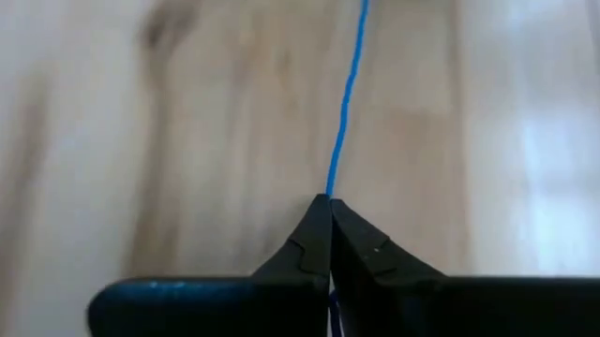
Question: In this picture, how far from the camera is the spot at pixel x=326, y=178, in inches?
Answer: 4.8

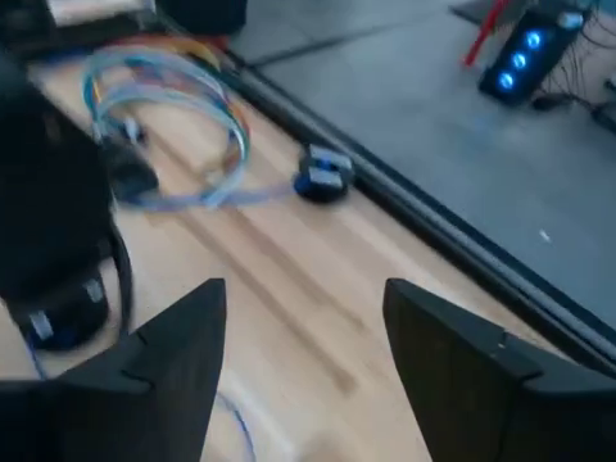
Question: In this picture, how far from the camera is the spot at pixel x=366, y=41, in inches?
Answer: 99.5

